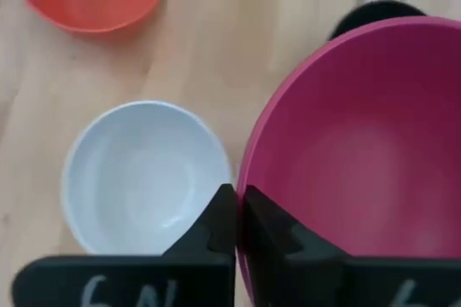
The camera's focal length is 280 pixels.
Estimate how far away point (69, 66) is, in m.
0.324
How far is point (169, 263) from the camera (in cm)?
3.5
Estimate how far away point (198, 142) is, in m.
0.281
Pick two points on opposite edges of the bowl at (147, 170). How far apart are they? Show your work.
True size ≈ 15.2 cm
Edge pixels: (76, 239), (198, 118)
Size in pixels = sqrt((198 - 76)^2 + (239 - 118)^2) = 172 px
